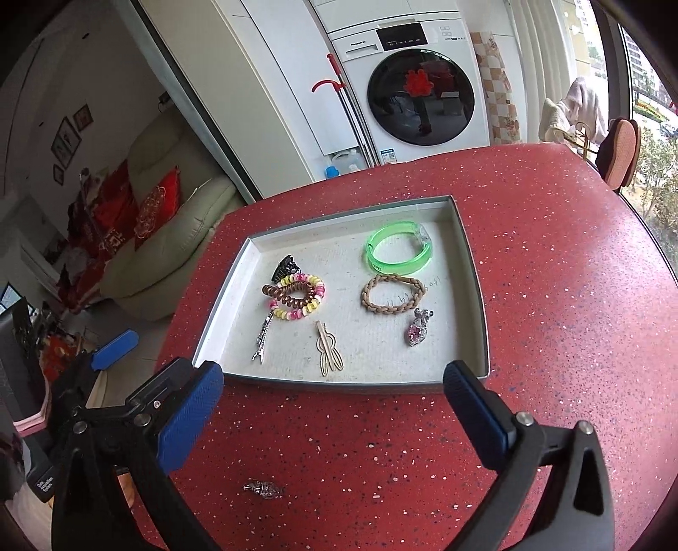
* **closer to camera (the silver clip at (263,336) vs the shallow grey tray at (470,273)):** The shallow grey tray
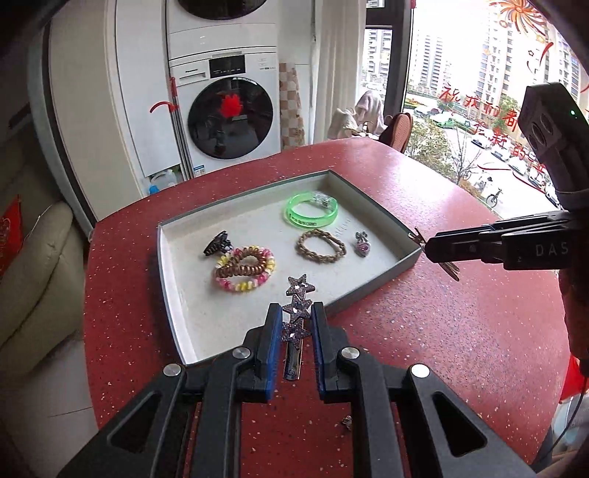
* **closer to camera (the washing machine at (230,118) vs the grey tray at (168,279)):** The grey tray
